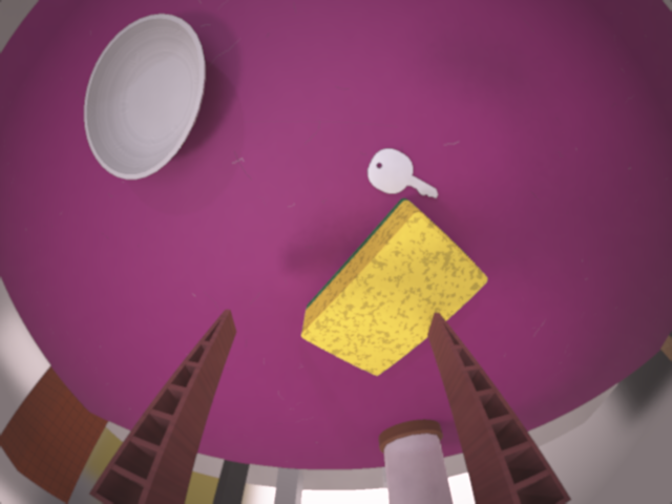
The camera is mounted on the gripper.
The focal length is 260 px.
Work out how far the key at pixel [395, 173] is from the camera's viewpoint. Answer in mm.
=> Approximately 152 mm.
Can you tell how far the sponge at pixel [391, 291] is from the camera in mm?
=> The depth is 149 mm.
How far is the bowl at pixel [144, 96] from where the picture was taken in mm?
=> I'd say 126 mm.
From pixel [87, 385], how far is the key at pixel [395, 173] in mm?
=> They're about 676 mm apart.
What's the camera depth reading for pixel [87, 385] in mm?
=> Somewhere near 319 mm.
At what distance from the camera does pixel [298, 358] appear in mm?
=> 225 mm.
